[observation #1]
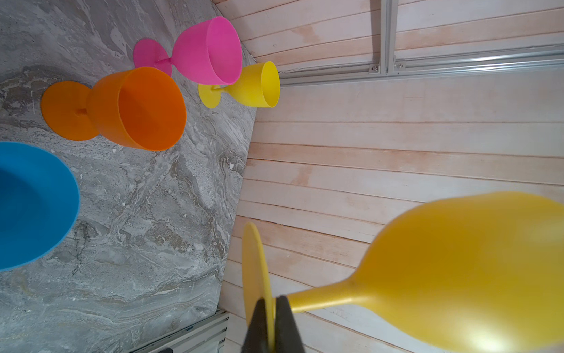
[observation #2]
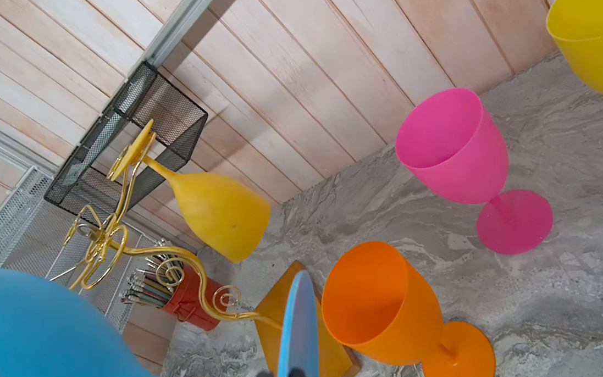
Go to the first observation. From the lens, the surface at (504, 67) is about 563 millimeters away.
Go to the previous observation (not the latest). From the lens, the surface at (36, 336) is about 290 millimeters away.
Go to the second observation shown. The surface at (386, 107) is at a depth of 626 millimeters.
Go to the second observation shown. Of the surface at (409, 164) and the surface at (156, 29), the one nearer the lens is the surface at (409, 164).
